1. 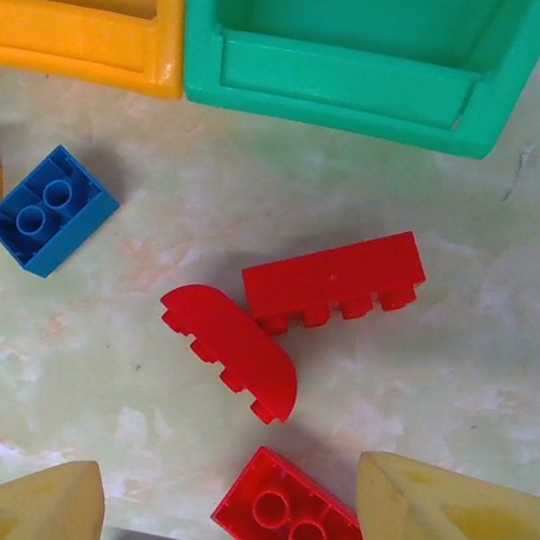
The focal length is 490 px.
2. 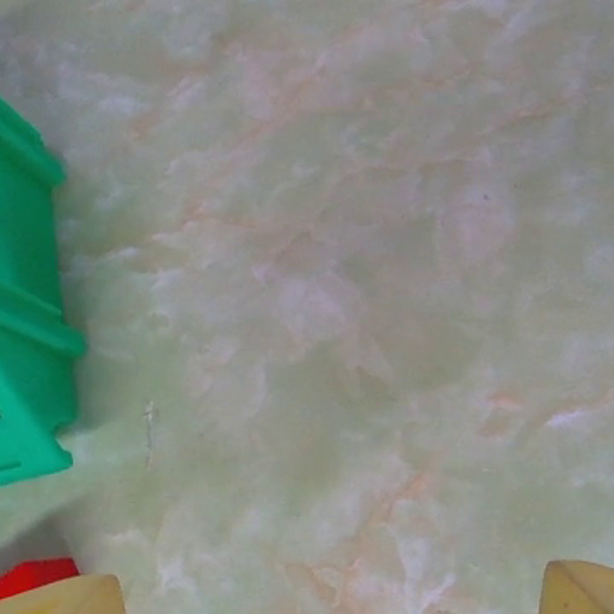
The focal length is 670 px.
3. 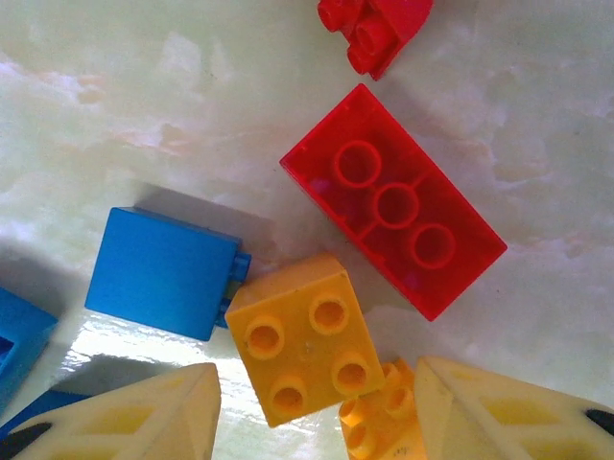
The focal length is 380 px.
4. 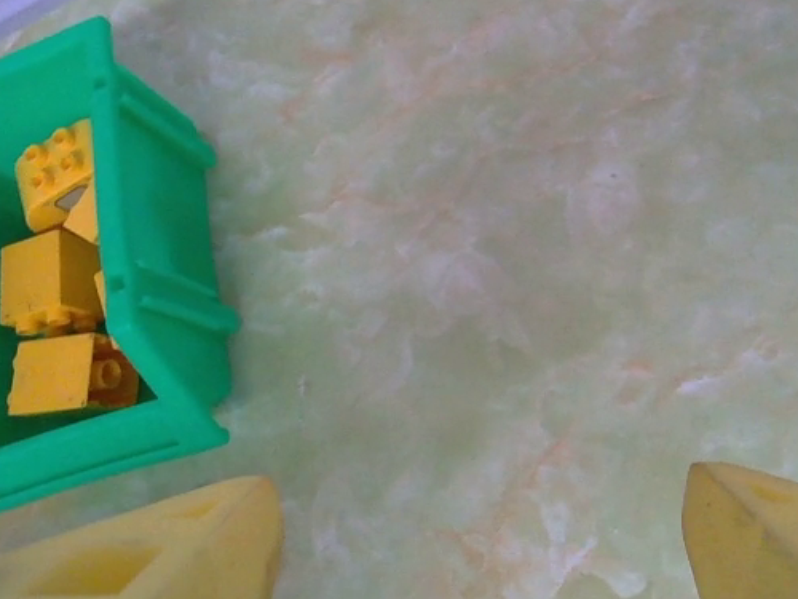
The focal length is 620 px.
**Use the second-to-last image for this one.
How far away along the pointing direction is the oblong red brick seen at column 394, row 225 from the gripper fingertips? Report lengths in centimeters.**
3 centimetres.

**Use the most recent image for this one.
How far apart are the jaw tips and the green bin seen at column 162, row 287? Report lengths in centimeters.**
19 centimetres.

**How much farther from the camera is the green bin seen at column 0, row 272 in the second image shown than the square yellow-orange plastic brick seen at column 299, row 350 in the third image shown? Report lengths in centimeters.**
16 centimetres.

